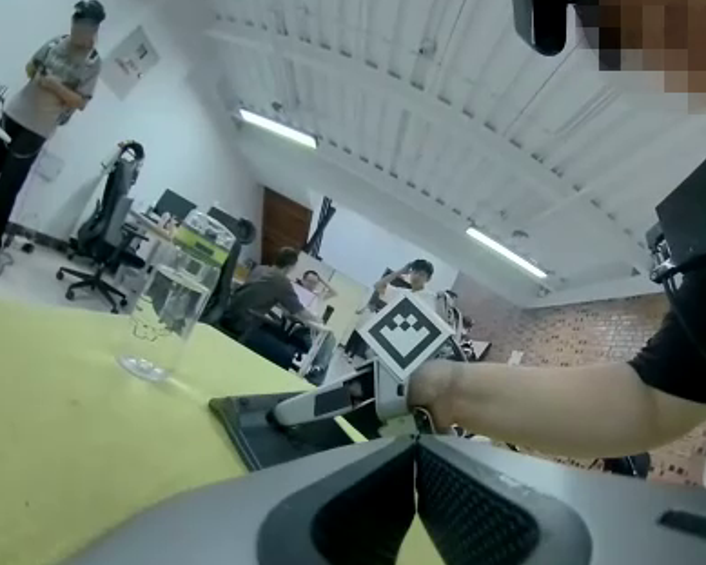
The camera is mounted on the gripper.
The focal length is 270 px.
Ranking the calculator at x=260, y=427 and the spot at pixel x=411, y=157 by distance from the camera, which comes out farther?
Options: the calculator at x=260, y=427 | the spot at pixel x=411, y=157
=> the spot at pixel x=411, y=157
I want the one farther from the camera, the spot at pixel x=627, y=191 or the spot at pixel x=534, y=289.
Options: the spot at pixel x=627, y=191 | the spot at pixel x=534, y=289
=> the spot at pixel x=534, y=289
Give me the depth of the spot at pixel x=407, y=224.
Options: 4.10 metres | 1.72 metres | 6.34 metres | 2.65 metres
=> 4.10 metres
